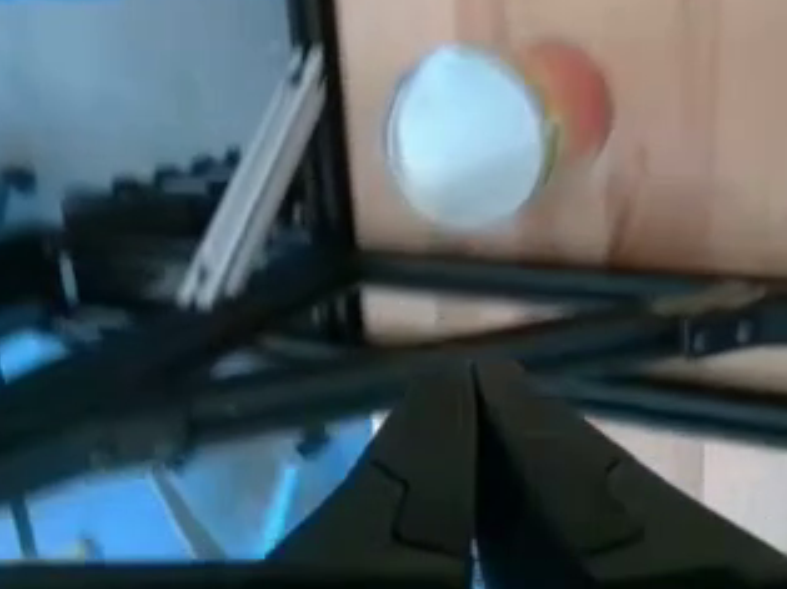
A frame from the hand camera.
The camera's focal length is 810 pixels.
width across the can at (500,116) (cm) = 6
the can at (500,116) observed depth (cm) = 29
